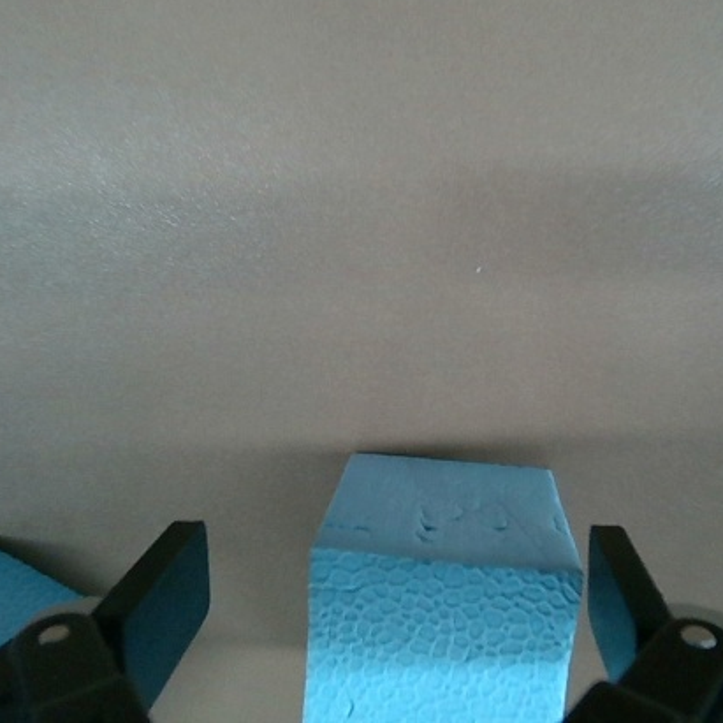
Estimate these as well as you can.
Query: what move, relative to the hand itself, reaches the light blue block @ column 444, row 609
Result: Right: 1.1 cm, down: 0.1 cm, back: 1.9 cm
